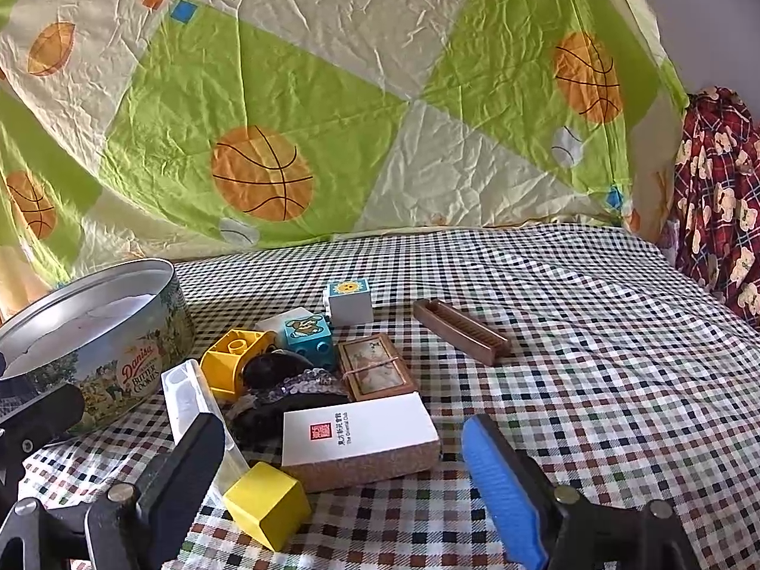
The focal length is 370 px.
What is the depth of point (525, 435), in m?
0.19
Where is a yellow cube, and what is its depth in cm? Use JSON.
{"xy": [269, 502], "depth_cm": 14.1}
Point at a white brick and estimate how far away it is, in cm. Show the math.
Position in the image: (350, 299)
Endpoints: (324, 305), (372, 301)
Apparent span = sqrt((372 - 324)^2 + (305 - 301)^2) = 48 px
Real span: about 4.2 cm
Distance from the camera = focal length * real span / apparent span = 370 * 4.2 / 48 = 32.4 cm
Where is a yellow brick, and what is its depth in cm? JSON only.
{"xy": [237, 359], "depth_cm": 23.0}
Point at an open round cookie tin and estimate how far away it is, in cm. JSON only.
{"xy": [99, 338], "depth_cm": 22.4}
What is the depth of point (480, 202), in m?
0.52
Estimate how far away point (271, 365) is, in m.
0.22
